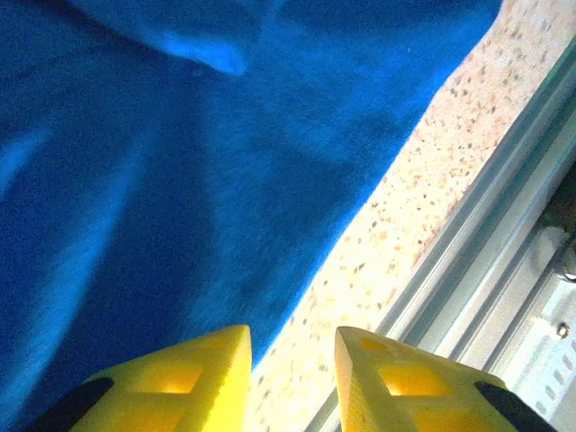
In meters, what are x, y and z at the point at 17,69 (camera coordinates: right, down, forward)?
(-0.060, -0.032, 0.077)

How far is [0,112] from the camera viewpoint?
0.077 meters

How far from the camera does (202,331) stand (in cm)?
10.4

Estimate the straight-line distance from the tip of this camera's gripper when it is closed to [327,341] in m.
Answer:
0.041

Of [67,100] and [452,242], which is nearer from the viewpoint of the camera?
[67,100]

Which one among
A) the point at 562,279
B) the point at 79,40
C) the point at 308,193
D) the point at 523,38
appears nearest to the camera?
the point at 79,40

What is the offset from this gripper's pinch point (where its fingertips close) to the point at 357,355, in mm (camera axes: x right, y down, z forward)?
(13, -5, -20)

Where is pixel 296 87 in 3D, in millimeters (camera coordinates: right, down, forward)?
(3, -38, 104)

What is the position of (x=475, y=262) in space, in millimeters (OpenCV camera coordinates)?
(87, 22, 161)

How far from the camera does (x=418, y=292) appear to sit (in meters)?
0.148

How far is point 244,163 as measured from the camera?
0.335 ft

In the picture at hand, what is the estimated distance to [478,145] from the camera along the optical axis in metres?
0.148

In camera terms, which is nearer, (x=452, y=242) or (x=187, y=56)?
(x=187, y=56)

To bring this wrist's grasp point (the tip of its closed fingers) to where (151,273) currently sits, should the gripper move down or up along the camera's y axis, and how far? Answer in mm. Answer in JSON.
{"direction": "up", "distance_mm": 18}

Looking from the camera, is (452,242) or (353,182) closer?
(353,182)

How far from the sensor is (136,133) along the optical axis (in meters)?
0.088

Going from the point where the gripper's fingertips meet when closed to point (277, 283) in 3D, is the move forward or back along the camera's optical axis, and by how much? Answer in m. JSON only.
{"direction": "forward", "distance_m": 0.019}

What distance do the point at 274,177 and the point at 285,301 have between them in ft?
0.131

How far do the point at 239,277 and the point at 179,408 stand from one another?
0.051 metres

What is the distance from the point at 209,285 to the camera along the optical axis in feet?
0.335

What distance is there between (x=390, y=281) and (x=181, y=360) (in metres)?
0.093

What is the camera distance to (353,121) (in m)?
0.113

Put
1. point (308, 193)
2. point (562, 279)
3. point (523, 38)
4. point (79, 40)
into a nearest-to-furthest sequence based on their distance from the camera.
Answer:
point (79, 40) < point (308, 193) < point (523, 38) < point (562, 279)

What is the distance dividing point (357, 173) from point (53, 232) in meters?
0.089

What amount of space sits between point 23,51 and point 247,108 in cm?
5.3

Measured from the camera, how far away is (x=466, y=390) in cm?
6.0

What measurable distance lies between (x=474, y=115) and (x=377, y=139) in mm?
57
